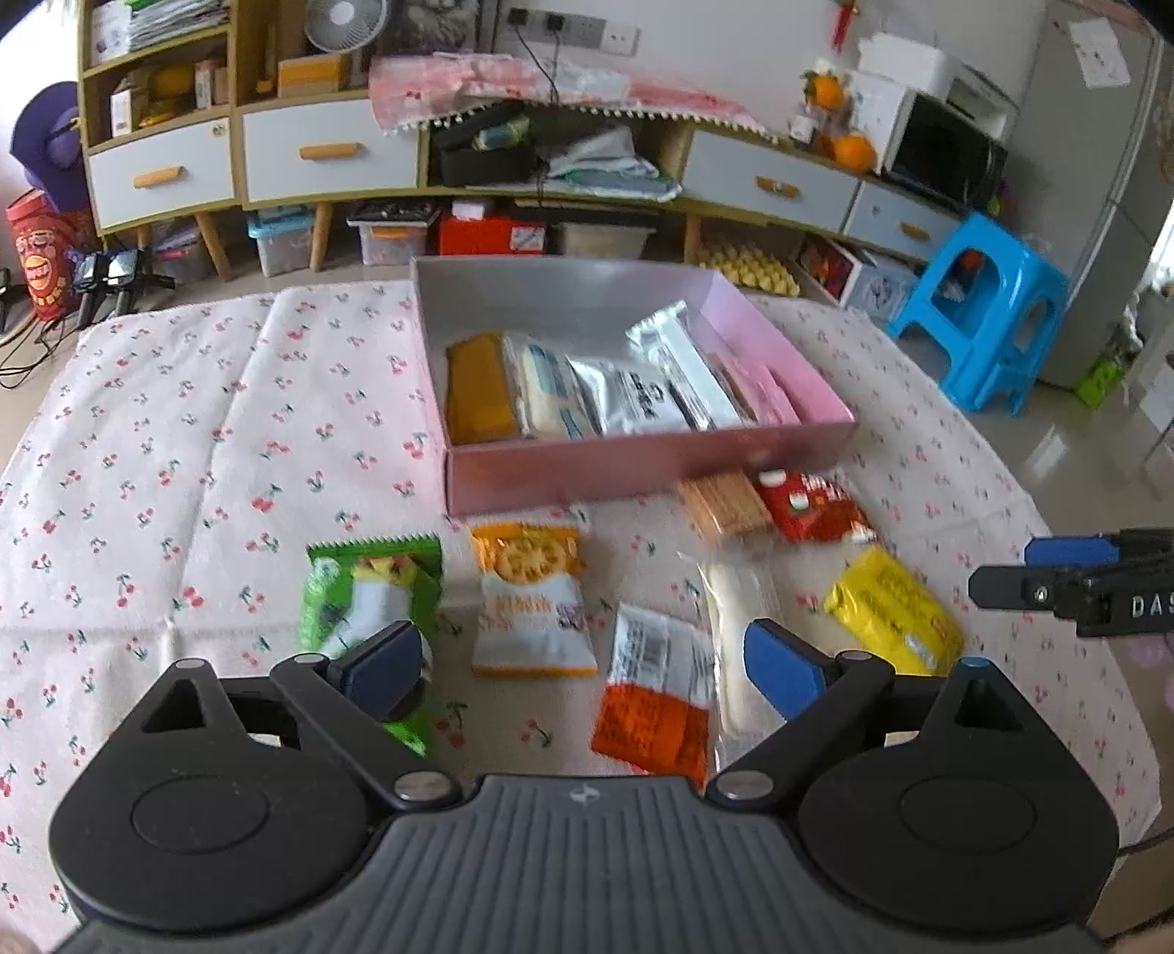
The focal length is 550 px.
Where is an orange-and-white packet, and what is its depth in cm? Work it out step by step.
Position in the image: (532, 627)
Edge pixels: (482, 599), (582, 599)
Apparent size = 582 − 482 = 100 px
Real size ≈ 4.2 cm
Distance from the camera = focal length × real size ÷ apparent size = 550 × 4.2 ÷ 100 = 23.1 cm
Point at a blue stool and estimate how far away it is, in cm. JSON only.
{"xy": [1017, 299], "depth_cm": 91.1}
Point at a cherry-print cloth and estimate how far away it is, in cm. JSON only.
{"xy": [202, 442], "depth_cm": 26.1}
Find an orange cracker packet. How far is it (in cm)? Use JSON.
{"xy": [654, 710], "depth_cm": 19.9}
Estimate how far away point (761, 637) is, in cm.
12.1
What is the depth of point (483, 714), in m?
0.197
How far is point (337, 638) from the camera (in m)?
0.165
